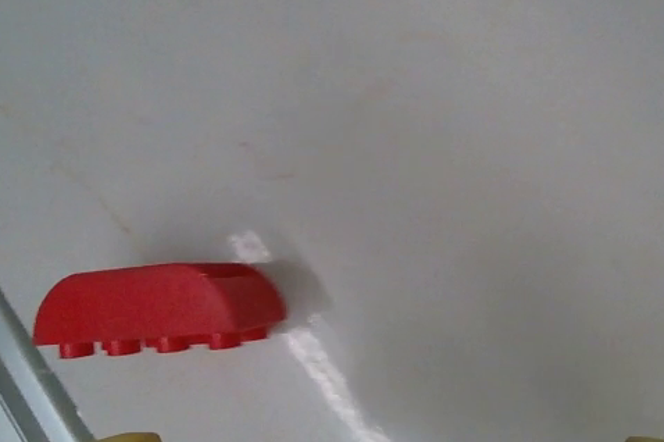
The curved red brick at (161, 306): how wide? Measure in millimetres.
Answer:
about 24 millimetres
Need to know how long the curved red brick at (161, 306) is before moving on. Measure in millimetres.
Answer:
about 69 millimetres
Give the depth of the curved red brick at (161, 306) relative to the camera. Measure in millimetres.
Answer:
about 142 millimetres
